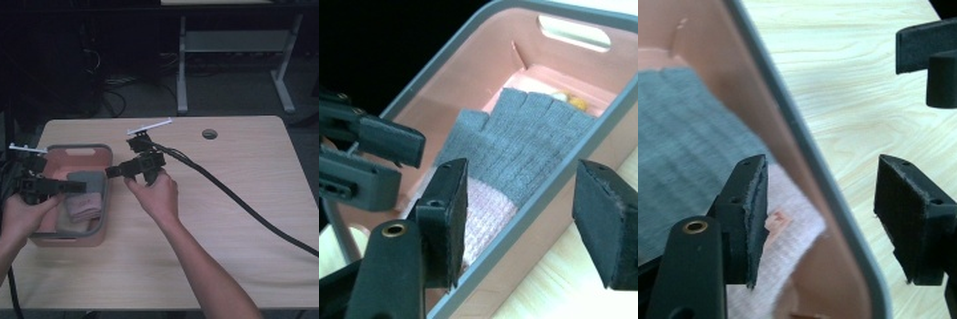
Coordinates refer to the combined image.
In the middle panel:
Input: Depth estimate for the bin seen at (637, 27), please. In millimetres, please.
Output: 188 mm
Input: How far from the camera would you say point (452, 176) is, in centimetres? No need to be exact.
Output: 9 cm
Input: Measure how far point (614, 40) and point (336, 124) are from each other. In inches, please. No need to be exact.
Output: 8 in
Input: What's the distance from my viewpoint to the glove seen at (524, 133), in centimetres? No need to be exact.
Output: 23 cm
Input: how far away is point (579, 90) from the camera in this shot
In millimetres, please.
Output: 292 mm
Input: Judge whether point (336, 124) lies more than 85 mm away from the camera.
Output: yes
